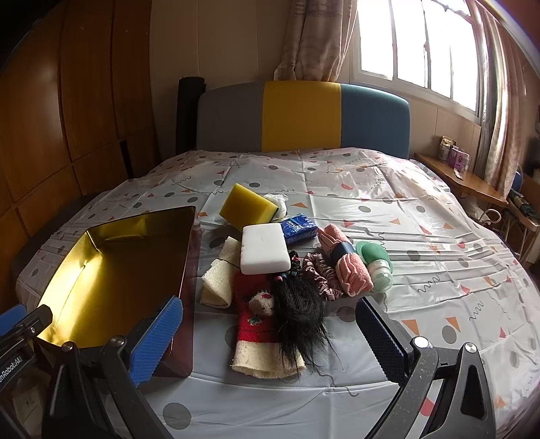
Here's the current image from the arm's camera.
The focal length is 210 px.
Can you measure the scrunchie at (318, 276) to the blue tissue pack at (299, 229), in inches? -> 3.7 inches.
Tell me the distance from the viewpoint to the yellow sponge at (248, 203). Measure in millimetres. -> 346 millimetres.
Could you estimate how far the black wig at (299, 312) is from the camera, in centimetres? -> 19.5 centimetres.
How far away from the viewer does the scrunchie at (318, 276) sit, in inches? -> 10.6 inches.
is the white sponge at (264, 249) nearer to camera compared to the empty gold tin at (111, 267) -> Yes.
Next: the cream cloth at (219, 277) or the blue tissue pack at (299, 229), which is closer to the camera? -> The cream cloth.
